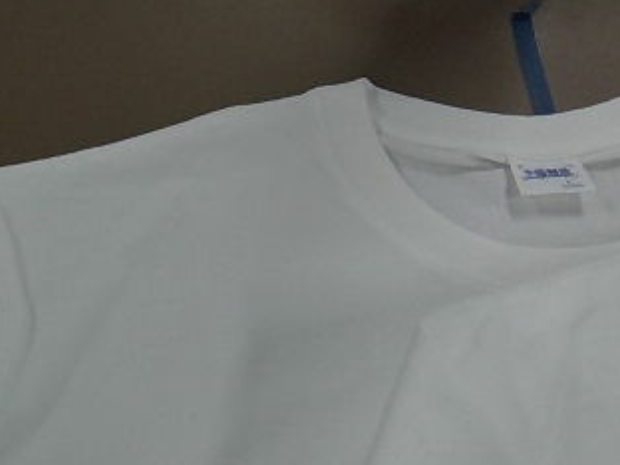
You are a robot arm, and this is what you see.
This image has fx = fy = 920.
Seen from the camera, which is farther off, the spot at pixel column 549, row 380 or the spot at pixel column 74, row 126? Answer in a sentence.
Comparing the spot at pixel column 74, row 126 and the spot at pixel column 549, row 380, the more distant object is the spot at pixel column 74, row 126.
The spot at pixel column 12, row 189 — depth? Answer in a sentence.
Measured from the camera, the spot at pixel column 12, row 189 is 37.8 centimetres away.
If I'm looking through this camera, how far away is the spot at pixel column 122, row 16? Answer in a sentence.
From where the picture was taken, the spot at pixel column 122, row 16 is about 45.4 centimetres away.
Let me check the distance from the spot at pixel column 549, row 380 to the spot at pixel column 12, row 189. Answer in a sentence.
A straight line from the spot at pixel column 549, row 380 to the spot at pixel column 12, row 189 would be 22.5 centimetres long.
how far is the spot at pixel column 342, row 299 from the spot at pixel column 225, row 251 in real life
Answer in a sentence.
The 3D distance between the spot at pixel column 225, row 251 and the spot at pixel column 342, row 299 comes to 5.1 centimetres.
